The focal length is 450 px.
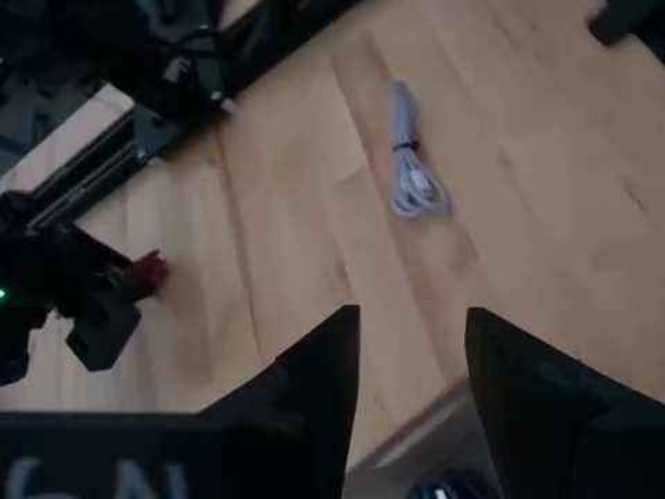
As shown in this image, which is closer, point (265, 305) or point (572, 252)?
point (572, 252)

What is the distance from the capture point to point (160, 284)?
44.3 centimetres

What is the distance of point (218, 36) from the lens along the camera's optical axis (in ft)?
1.532

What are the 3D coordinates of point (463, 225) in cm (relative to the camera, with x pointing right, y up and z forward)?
(8.6, 1.6, 28.8)

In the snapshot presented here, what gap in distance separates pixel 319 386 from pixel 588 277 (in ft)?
0.731

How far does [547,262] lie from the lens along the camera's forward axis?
0.251 meters

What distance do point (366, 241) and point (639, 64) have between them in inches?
8.15

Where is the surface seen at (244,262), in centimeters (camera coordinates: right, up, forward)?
(-7.3, -1.1, 38.9)

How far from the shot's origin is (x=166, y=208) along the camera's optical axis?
47.1 centimetres

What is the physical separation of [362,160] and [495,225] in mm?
122

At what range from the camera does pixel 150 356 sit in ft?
1.381

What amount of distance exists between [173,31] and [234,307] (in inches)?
12.33

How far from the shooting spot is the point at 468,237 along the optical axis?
11.15 inches

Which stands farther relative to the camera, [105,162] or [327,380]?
[105,162]

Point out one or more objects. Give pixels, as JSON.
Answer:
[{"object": "silver-grey cable", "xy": [410, 175]}]

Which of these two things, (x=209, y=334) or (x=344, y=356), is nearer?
(x=344, y=356)

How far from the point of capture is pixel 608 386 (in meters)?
0.063

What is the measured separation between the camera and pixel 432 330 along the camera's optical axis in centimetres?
27.8
